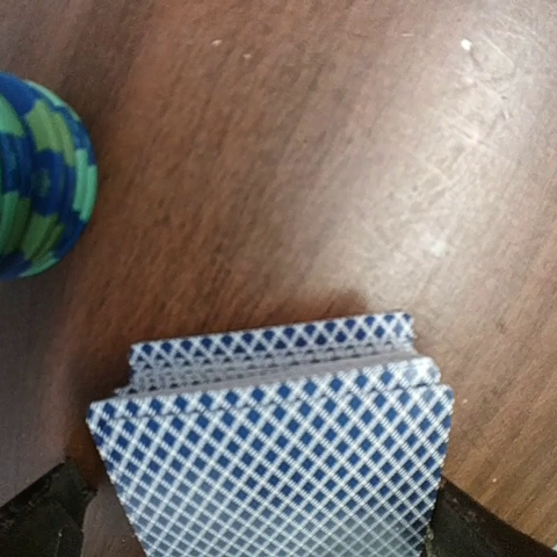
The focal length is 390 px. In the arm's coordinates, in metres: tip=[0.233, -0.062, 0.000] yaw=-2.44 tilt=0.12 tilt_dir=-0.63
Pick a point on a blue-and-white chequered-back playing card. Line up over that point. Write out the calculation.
Blue-and-white chequered-back playing card: at (302, 455)
Where the gripper would land: (243, 492)
Offset right in the picture ~ 0.011 m
Offset up in the picture ~ 0.030 m
Picture right, in the arm's axes = (cos(yaw), sin(yaw)) = (cos(-2.44), sin(-2.44)) = (-0.764, -0.645)
Picture up, in the arm's axes = (-sin(yaw), cos(yaw)) = (0.645, -0.764)
Move = offset right * picture right + offset up * picture up = 0.011 * (-0.764, -0.645) + 0.030 * (0.645, -0.764) = (0.011, -0.030) m
Goal = tip + move = (0.233, -0.062) + (0.011, -0.030) = (0.244, -0.092) m
Distance to move = sqrt(0.011**2 + (-0.030)**2) = 0.032 m
Lined up before the move (within 0.02 m)? 0.032 >= 0.02, so no
